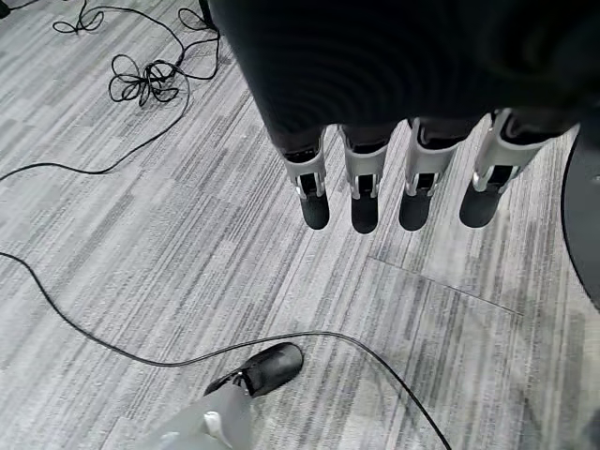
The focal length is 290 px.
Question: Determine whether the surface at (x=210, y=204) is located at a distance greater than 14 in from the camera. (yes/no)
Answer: Yes.

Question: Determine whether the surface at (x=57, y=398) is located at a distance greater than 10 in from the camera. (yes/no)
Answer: Yes.

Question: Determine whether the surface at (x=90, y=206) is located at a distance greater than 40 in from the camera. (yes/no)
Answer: No.

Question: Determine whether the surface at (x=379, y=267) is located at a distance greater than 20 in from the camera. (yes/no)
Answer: Yes.

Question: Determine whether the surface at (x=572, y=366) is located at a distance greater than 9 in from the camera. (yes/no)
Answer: Yes.

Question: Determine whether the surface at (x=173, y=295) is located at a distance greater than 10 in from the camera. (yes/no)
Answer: Yes.

